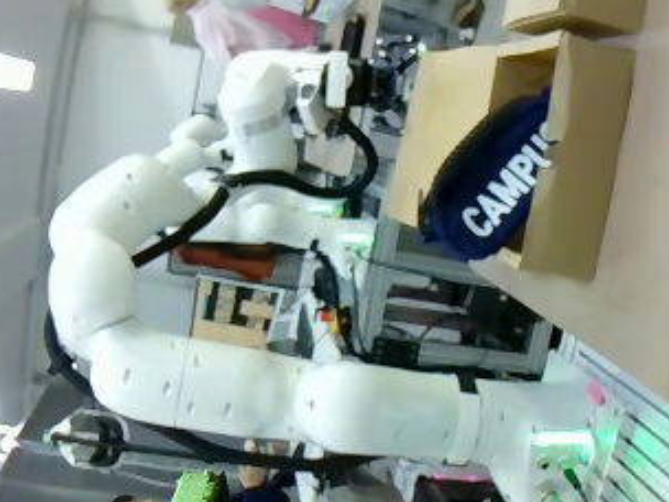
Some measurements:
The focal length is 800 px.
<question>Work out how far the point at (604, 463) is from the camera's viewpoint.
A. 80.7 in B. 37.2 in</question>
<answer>B</answer>
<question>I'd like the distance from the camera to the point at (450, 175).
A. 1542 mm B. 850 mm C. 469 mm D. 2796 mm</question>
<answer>B</answer>
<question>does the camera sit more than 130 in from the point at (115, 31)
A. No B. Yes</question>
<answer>B</answer>
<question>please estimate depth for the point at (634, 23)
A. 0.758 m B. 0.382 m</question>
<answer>A</answer>
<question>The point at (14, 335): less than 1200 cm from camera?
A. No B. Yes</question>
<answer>B</answer>
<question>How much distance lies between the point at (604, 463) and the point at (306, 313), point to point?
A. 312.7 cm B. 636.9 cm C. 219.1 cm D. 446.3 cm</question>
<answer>C</answer>
